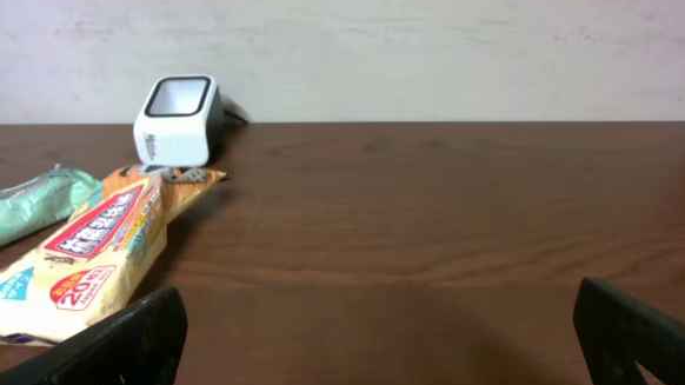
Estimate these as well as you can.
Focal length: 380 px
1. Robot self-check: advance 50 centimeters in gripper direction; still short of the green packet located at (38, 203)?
no
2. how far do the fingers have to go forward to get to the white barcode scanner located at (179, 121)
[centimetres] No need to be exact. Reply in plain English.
37 centimeters.
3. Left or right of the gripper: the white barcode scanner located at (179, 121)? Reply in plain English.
Looks like left.
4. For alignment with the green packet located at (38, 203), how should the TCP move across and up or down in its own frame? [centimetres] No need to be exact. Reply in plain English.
You'd move 33 centimeters left and 10 centimeters down.
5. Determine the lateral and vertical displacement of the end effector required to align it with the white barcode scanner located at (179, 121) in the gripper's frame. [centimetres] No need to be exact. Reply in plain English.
Go 24 centimeters left and 6 centimeters down.
